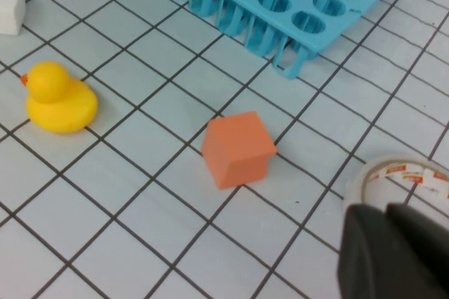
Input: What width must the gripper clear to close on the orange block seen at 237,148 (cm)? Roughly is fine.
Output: 5 cm
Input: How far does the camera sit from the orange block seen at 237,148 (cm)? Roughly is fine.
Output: 34 cm
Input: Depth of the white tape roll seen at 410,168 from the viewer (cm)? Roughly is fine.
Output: 38 cm
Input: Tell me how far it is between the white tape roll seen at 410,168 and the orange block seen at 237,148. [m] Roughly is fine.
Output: 0.13 m
